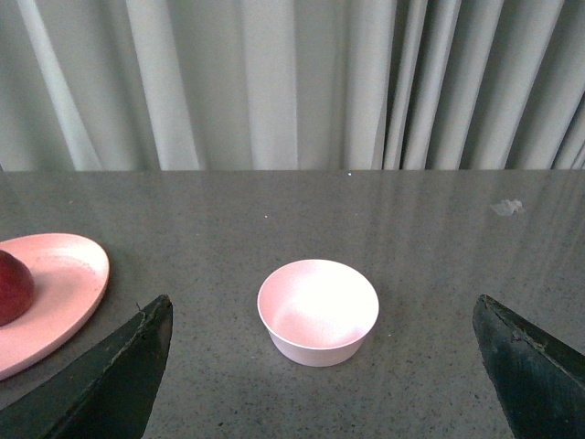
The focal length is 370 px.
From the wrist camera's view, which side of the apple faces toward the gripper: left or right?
right
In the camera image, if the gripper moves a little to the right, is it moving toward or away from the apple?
away from
